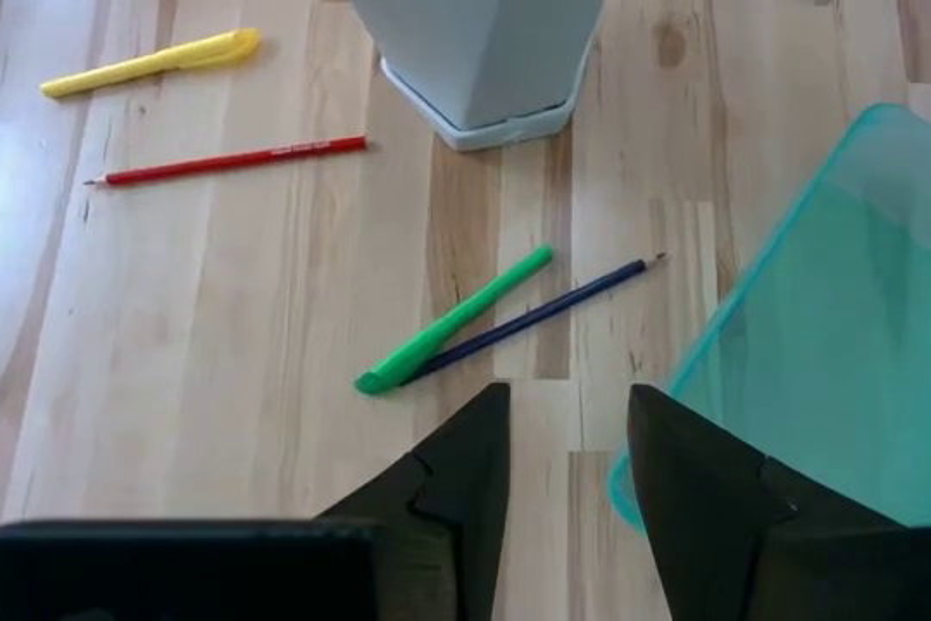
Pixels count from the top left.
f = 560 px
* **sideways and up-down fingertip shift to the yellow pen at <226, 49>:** Left 8 in and up 4 in.
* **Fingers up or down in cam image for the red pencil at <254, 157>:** Up.
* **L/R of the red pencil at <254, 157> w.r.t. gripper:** Left.
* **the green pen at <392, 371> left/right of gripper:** Left.
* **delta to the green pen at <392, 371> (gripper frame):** Left 3 in, down 3 in and forward 7 in.
